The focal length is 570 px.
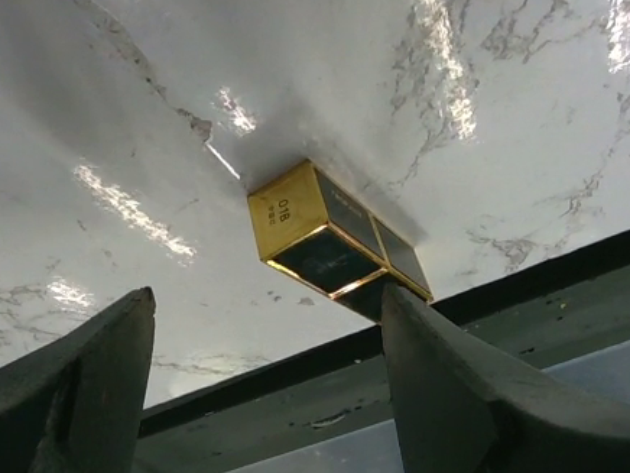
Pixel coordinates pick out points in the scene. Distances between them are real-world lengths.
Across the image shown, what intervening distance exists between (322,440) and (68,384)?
0.34 meters

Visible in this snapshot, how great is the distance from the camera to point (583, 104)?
0.17 meters

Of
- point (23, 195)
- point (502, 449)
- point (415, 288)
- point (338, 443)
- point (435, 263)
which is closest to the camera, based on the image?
point (502, 449)

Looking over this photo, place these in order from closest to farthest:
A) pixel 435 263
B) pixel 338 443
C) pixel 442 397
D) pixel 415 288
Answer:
pixel 442 397 < pixel 415 288 < pixel 435 263 < pixel 338 443

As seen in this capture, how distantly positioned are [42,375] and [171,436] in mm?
270

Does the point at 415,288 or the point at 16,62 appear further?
the point at 415,288

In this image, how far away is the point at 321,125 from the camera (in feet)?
0.49

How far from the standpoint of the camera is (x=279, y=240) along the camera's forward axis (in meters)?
0.15

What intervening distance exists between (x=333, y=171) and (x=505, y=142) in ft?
0.18

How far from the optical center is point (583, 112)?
17.2 cm

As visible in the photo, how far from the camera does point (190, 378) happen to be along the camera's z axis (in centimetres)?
27.4

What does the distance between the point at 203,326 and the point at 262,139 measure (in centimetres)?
10.8

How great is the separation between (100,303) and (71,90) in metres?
0.10

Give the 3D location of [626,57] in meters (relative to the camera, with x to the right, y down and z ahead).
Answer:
(0.083, -0.048, 0.157)

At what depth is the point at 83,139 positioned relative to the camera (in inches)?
5.22

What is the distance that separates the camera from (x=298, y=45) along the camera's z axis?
12.6cm

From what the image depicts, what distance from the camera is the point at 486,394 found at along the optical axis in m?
0.08

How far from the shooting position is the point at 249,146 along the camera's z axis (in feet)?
0.49

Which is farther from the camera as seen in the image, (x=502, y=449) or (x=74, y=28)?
(x=74, y=28)

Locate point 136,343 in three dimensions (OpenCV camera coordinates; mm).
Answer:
(-41, 25, 128)

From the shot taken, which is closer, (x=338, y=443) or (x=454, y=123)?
(x=454, y=123)

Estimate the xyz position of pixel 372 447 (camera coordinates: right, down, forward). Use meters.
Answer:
(0.045, 0.169, 0.460)

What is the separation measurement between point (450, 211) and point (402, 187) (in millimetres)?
29
